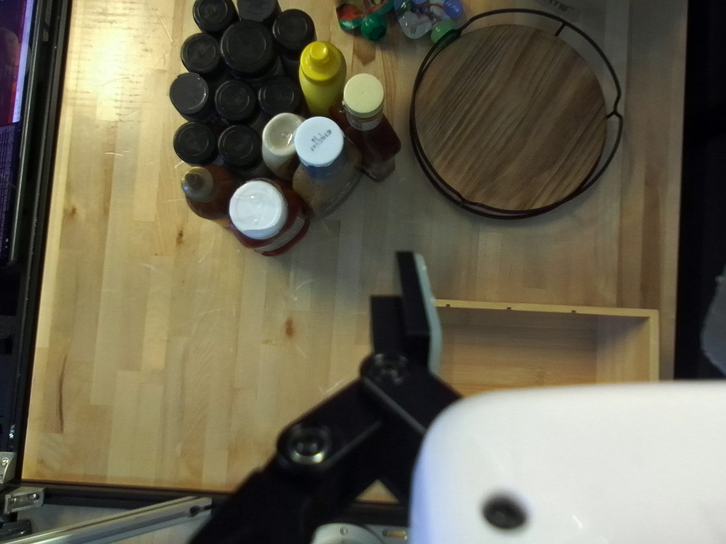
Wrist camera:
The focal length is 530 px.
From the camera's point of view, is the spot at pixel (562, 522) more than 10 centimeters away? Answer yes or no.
No

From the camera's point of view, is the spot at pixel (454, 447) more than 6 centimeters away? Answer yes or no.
Yes

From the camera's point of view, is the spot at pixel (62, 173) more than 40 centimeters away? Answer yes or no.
Yes

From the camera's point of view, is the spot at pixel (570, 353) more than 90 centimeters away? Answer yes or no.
No

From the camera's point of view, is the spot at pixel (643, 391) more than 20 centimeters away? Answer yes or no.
No

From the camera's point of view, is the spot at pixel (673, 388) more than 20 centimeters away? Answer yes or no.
No

